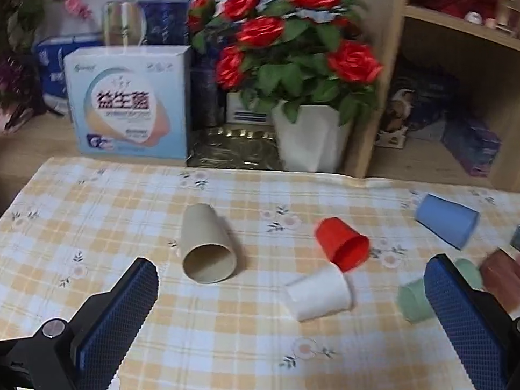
Which side of the beige cup near x=209, y=261 is the red cup near x=328, y=234 not on, right or left?
(a) left (b) right

a

Suppose I flip the picture like a mirror. Where does the red cup near x=328, y=234 land relative to the blue cup near x=451, y=222: left or right?
(a) left (b) right

b

Which object has less sideways clearance from the picture's left border, the beige cup near x=209, y=261 or the blue cup near x=451, y=222?
(a) the beige cup (b) the blue cup

a

